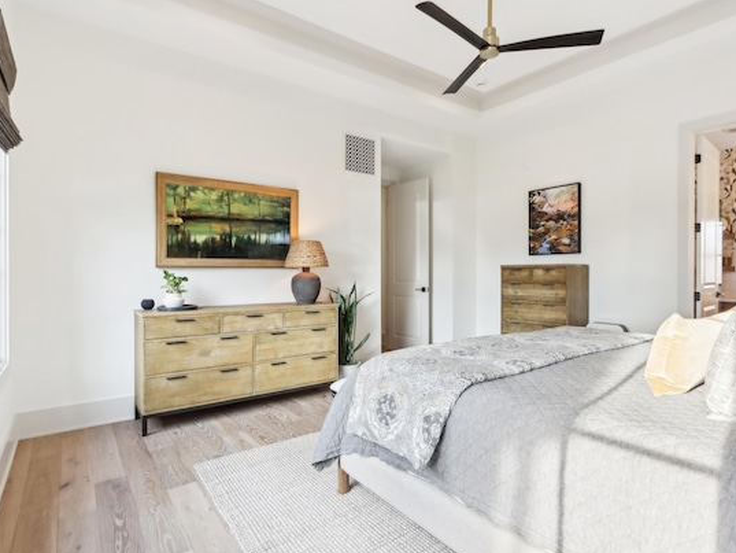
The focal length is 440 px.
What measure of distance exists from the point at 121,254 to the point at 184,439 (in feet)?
4.55

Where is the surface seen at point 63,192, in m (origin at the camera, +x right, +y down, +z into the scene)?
(-2.01, -0.55, 3.01)

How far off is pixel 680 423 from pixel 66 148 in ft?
11.9

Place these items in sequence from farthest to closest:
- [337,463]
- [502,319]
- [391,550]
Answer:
1. [502,319]
2. [337,463]
3. [391,550]

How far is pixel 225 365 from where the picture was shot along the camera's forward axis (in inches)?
124

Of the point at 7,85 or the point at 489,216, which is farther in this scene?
the point at 489,216

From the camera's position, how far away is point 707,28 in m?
2.95

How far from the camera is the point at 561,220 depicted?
446cm

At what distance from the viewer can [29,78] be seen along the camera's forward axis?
115 inches

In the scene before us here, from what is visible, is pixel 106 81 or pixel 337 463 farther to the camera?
pixel 106 81

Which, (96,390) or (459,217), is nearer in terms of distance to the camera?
(96,390)

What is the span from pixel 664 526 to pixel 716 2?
358cm

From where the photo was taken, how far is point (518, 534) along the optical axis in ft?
4.02

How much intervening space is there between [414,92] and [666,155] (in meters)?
2.33

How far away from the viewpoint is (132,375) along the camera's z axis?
324 centimetres

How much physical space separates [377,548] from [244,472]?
931 mm

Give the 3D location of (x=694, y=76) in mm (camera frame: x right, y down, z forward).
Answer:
(2696, -1653, 3478)

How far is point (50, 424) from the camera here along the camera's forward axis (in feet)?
9.69

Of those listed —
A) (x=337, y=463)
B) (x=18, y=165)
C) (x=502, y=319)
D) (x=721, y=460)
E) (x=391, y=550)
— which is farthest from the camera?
(x=502, y=319)

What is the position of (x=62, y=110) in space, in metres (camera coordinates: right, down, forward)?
(-2.01, -1.10, 3.01)

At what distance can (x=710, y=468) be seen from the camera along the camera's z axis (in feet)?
3.00

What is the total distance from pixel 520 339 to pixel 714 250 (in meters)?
2.88

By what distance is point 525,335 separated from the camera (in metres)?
2.48
